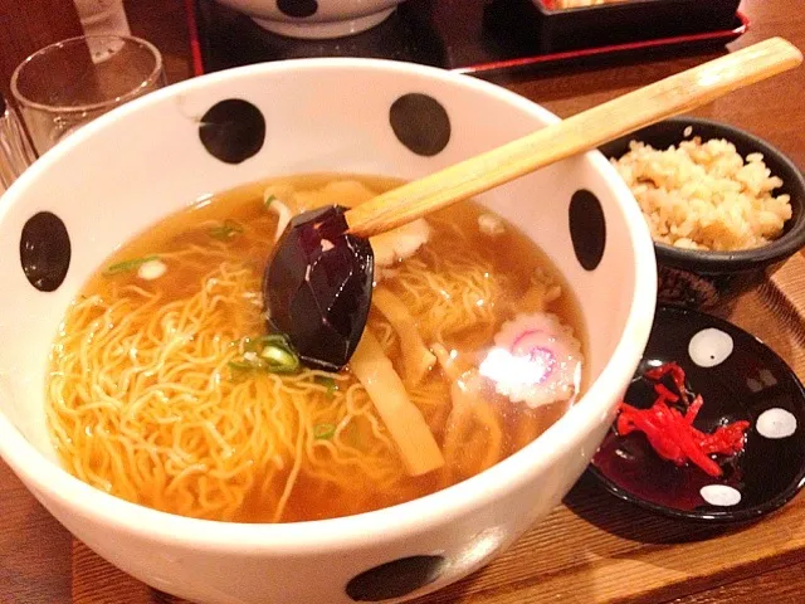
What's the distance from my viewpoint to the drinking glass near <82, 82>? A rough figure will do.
53 cm
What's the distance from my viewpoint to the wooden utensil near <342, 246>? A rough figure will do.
42 cm
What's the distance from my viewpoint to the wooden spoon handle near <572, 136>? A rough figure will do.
40 cm
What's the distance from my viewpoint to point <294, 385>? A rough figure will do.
42 cm
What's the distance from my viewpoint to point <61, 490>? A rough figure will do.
32 cm
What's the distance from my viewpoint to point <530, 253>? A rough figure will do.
46 cm
